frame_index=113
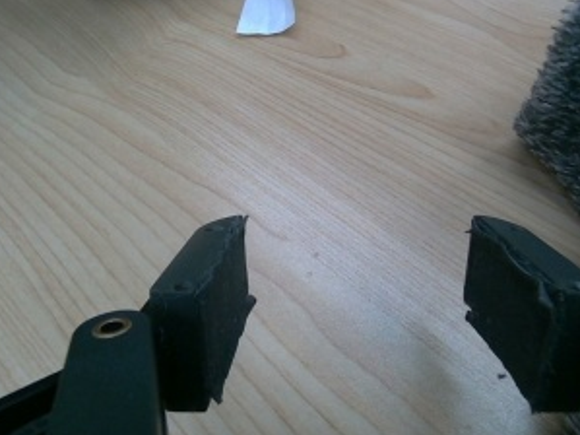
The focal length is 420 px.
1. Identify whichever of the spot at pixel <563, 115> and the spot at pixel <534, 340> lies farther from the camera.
spot at pixel <563, 115>
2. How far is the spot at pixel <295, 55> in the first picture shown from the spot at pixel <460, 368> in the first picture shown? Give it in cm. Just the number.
16.4
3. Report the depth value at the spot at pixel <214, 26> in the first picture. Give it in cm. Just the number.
23.8
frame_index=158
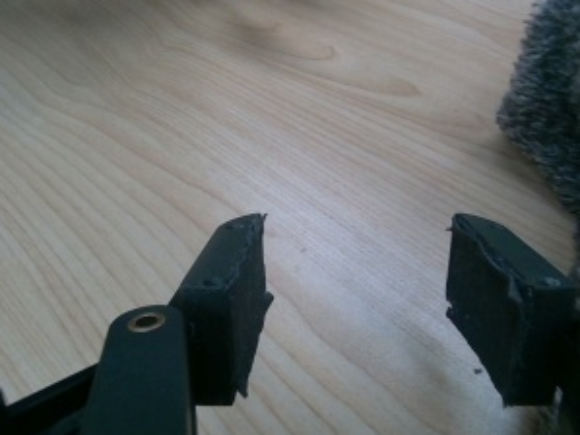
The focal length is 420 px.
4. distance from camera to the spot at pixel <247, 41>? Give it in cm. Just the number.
23.5
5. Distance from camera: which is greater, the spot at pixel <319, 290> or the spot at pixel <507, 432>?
spot at pixel <319, 290>
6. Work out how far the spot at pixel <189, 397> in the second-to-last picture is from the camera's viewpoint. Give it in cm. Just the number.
7.2
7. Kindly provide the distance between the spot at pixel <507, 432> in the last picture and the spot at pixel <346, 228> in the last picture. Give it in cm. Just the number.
8.6
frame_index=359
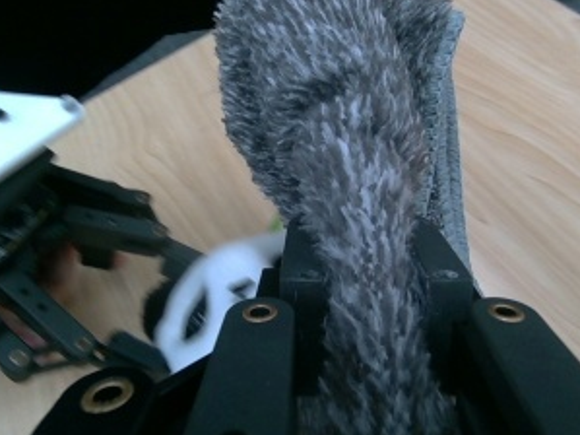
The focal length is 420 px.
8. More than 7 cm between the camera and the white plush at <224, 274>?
yes
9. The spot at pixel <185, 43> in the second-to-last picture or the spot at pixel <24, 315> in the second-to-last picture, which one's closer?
spot at pixel <24, 315> in the second-to-last picture
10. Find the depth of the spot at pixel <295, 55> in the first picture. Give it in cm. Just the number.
21.5
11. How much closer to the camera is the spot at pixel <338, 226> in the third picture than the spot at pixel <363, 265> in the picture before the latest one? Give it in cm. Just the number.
7.3
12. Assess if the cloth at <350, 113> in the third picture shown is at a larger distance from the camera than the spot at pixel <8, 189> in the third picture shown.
no
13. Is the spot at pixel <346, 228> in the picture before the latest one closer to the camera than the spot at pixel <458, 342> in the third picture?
no
